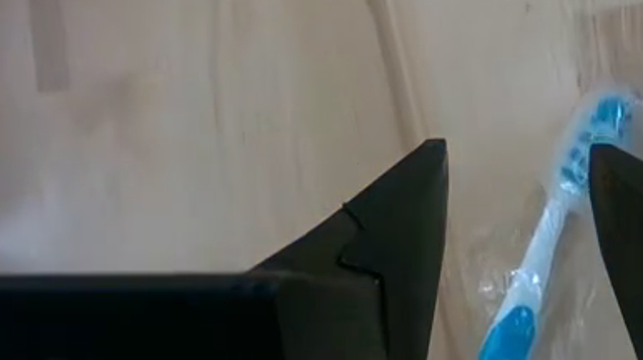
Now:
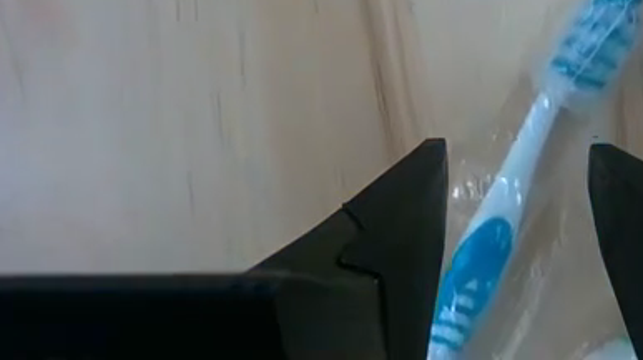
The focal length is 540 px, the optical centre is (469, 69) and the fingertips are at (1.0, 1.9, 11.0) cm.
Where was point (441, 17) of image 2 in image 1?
[464, 134]
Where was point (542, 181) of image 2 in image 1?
[558, 273]
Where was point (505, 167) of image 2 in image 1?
[525, 264]
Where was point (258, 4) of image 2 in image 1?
[309, 125]
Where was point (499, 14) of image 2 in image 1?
[513, 129]
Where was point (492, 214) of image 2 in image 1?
[517, 304]
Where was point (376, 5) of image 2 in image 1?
[409, 125]
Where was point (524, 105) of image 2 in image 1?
[538, 210]
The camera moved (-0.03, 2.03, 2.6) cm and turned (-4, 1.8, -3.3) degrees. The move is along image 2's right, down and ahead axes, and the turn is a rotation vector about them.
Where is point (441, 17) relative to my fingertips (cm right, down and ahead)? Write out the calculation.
In image 1: (464, 134)
Lens distortion: small
Corrected for the turn = (464, 134) rotated by (4, -1.8, 3.3) degrees = (444, 95)
Disparity in y = 95 − 17 = 78 px
Pixels from centre = 95 − 69 = 26 px
Depth = (focal length × move down − pixels from centre × move ahead) ÷ disparity = (540 × 2.03 − 26 × 2.6) ÷ 78 = (1096.2 − 67.6) ÷ 78 = 1028.6 ÷ 78 = 13.2 cm
Right of the camera = (x − centre x) × depth ÷ focal length = (441 − 469) × 13.2 ÷ 540 = -0.7 cm
Down from the camera = (y − centre y) × depth ÷ focal length = (17 − 69) × 13.2 ÷ 540 = -1.3 cm
From the fingertips = (right, down, depth) − fingertips = (-0.7, -1.3, 13.2) − (1.0, 1.9, 11.0) = (-1.7, -3.2, 2.2) cm
Between the fingers? no
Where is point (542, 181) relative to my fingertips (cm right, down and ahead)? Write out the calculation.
In image 1: (558, 273)
Lens distortion: small
Corrected for the turn = (558, 273) rotated by (4, -1.8, 3.3) degrees = (528, 234)
Disparity in y = 234 − 181 = 53 px
Pixels from centre = 234 − 69 = 165 px
Depth = (focal length × move down − pixels from centre × move ahead) ÷ disparity = (540 × 2.03 − 165 × 2.6) ÷ 53 = (1096.2 − 429) ÷ 53 = 667.2 ÷ 53 = 12.6 cm
Right of the camera = (x − centre x) × depth ÷ focal length = (542 − 469) × 12.6 ÷ 540 = 1.7 cm
Down from the camera = (y − centre y) × depth ÷ focal length = (181 − 69) × 12.6 ÷ 540 = 2.6 cm
From the fingertips = (right, down, depth) − fingertips = (1.7, 2.6, 12.6) − (1.0, 1.9, 11.0) = (0.7, 0.7, 1.6) cm
Between the fingers? maybe
